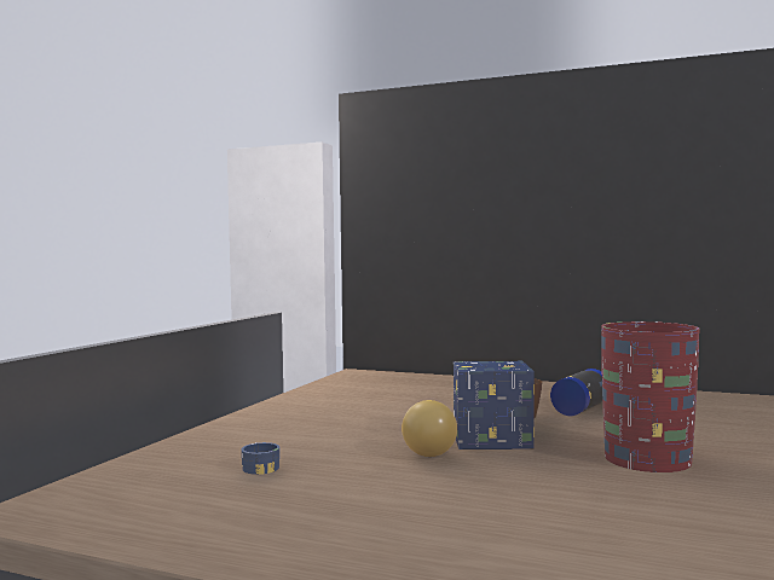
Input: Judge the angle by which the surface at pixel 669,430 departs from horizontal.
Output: Roughly 87 deg.
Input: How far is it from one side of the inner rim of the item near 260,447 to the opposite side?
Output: Roughly 3.8 cm.
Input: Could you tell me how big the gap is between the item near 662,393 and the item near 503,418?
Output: Roughly 8.0 cm.
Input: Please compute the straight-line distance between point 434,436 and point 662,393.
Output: Roughly 25.4 cm.
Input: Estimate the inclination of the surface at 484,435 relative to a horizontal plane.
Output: Roughly 90 deg.
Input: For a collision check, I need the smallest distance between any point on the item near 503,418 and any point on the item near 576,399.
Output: Roughly 12.2 cm.
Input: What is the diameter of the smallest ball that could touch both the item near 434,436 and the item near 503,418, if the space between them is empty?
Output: Roughly 1.0 cm.
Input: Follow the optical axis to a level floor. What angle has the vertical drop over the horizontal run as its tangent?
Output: Roughly 4 deg.
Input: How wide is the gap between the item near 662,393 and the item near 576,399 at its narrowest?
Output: Roughly 14.2 cm.
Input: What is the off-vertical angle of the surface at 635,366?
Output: Roughly 1 deg.
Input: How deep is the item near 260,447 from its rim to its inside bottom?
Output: Roughly 2.0 cm.
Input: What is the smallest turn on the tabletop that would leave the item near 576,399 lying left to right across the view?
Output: Roughly 52 deg.
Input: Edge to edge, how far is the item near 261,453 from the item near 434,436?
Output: Roughly 14.5 cm.
